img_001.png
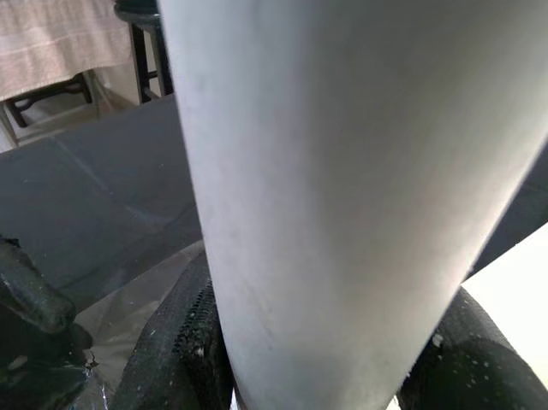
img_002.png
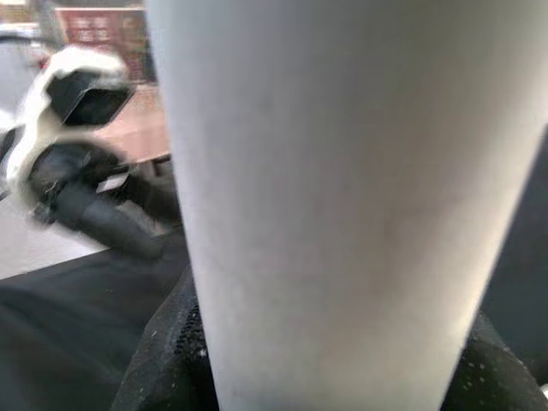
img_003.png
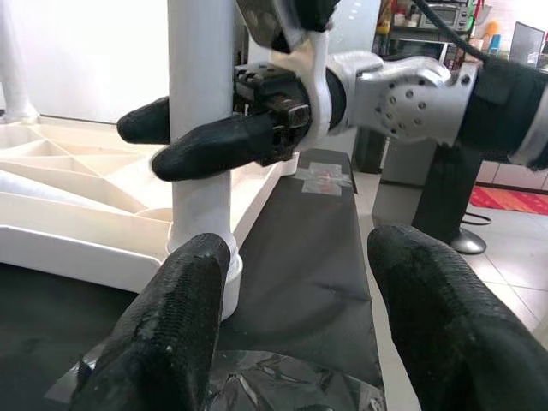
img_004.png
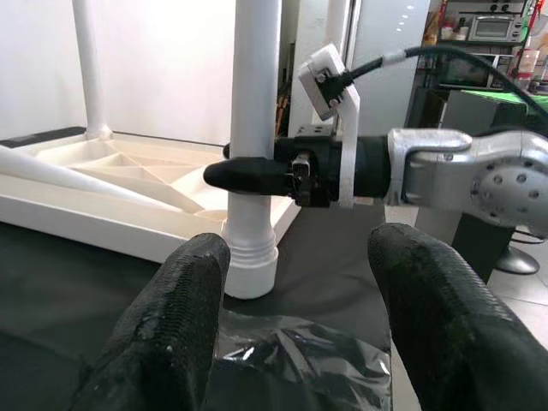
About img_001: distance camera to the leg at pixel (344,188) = 4.4 cm
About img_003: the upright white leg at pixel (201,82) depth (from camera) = 18.9 cm
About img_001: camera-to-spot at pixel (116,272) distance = 20.2 cm
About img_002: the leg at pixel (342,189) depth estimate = 4.5 cm
